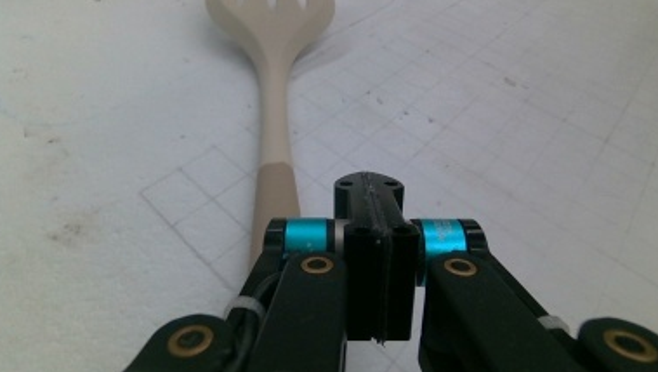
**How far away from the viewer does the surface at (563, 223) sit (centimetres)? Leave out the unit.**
16.9

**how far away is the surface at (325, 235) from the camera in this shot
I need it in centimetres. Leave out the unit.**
7.9

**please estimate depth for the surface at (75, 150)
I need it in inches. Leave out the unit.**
6.7

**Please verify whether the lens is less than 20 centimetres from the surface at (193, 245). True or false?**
True

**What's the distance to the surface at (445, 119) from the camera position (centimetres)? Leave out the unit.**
20.9

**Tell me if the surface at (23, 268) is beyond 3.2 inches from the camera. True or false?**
True

